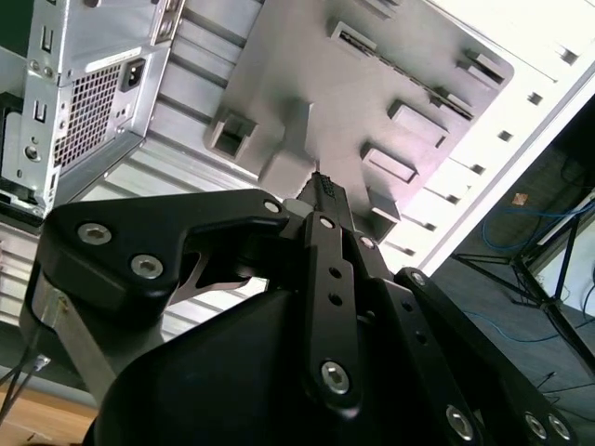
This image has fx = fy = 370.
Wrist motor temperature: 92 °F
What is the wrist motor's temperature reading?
92 °F
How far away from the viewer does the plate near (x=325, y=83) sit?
About 13.0 in from the camera.
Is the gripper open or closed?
It looks closed.
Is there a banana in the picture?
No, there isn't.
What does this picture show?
A black robotic gripper reaches over an open metal case that looks like a computer chassis, with cables and a dark floor off to the right.
